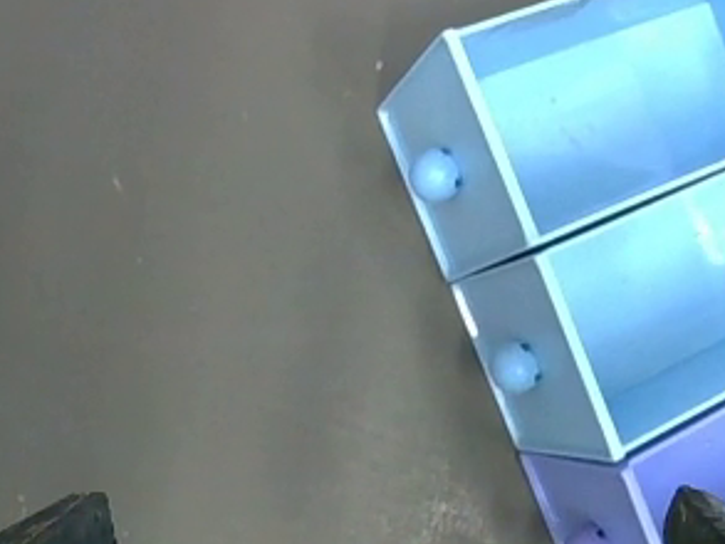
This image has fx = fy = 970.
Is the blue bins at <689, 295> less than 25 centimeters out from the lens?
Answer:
No
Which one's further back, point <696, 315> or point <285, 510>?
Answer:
Point <696, 315>
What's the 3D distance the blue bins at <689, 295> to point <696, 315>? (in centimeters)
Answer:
0.9 centimeters
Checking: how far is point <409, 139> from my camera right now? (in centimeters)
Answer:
37.8 centimeters
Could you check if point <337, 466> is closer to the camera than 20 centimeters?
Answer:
No
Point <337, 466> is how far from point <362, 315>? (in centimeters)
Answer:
5.9 centimeters
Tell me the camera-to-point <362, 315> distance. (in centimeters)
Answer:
37.6 centimeters
